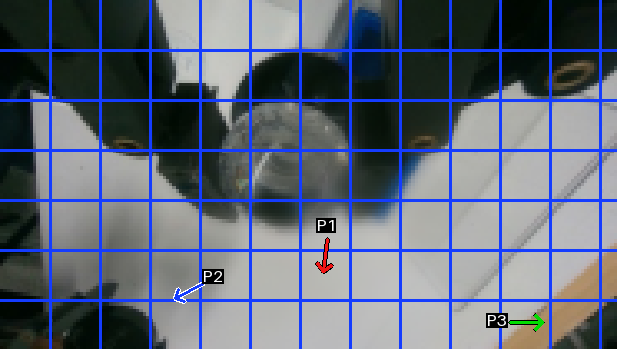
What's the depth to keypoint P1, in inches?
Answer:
I'd estimate 11.9 inches.
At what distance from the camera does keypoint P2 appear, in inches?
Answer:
Roughly 12.4 inches.
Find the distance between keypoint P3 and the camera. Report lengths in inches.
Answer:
Roughly 14.5 inches from the viewpoint.
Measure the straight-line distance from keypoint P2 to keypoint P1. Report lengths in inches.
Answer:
I get 6.0 inches.
